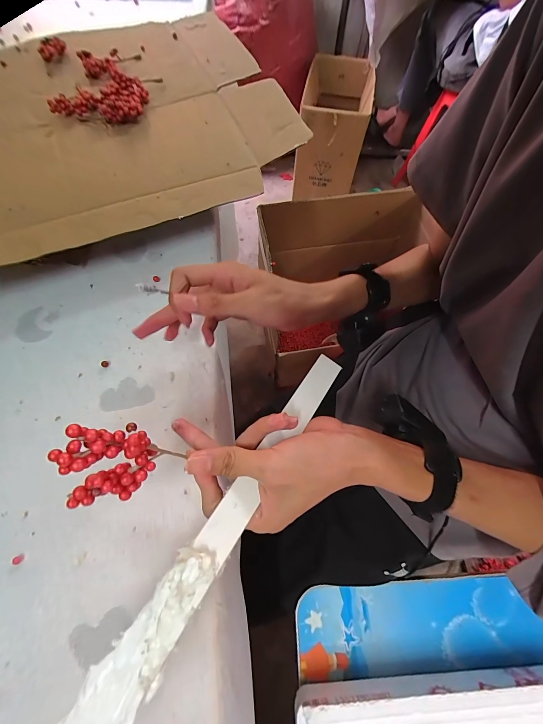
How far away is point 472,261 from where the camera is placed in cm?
25.3

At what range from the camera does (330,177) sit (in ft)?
4.180

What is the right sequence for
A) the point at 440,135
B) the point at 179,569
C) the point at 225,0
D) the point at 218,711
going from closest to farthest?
the point at 179,569, the point at 218,711, the point at 440,135, the point at 225,0

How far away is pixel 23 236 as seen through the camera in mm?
325

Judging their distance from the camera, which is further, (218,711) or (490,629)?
(490,629)

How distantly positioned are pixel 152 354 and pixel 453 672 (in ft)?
1.751

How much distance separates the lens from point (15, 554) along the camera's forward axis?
0.252 meters

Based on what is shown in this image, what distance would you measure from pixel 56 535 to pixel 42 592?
41 millimetres

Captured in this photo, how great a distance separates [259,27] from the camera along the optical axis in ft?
3.623

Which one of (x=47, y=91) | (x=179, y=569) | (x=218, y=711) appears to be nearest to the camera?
(x=179, y=569)

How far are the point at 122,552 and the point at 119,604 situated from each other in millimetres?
37

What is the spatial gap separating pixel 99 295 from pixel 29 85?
0.348 metres

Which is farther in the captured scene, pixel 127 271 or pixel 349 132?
pixel 349 132

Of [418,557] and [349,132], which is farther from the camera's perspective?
[349,132]

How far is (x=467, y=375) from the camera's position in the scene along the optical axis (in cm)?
35.7

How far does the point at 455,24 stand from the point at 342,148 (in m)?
0.617

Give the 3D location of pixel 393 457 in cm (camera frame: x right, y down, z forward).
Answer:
(8.8, 6.9, 21.1)

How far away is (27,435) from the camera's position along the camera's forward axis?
294mm

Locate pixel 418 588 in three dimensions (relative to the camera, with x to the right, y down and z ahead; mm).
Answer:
(202, 312, 402)

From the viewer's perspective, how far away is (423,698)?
31.9 cm

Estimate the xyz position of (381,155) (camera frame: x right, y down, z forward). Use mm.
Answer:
(610, -1146, 1623)

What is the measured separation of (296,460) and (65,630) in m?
0.232

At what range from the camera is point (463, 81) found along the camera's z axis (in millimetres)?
1105
